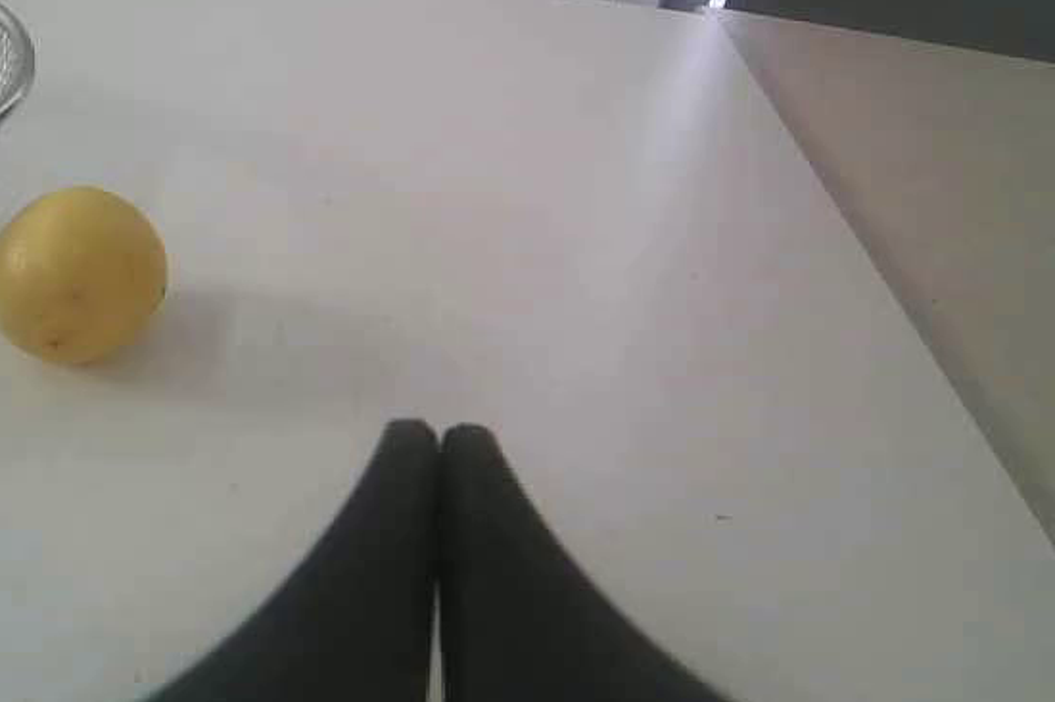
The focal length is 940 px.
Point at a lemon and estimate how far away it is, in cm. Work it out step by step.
Pixel: (77, 269)
Endpoints: (11, 340), (139, 212)
Size in pixels = sqrt((139 - 11)**2 + (340 - 212)**2) = 181 px
Physical size ~ 6.0 cm
Distance = focal length * physical size / size in pixels = 940 * 6.0 / 181 = 31.2 cm
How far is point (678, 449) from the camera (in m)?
0.357
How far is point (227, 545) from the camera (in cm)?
29.1
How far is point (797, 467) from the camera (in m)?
0.360
